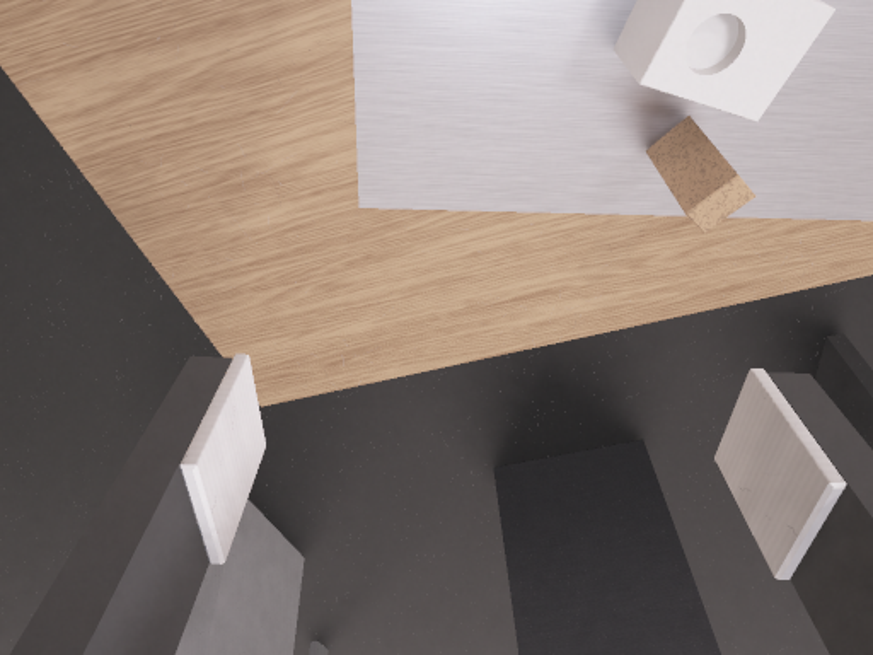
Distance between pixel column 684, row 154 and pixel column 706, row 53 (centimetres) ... 6.1
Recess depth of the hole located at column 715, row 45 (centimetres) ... 0.8
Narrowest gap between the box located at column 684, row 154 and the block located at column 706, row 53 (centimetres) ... 2.0
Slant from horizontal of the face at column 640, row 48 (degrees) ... 90
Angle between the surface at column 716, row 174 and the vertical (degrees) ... 0
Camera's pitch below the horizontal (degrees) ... 46
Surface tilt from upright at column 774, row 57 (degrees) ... 90
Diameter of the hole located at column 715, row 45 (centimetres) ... 2.7
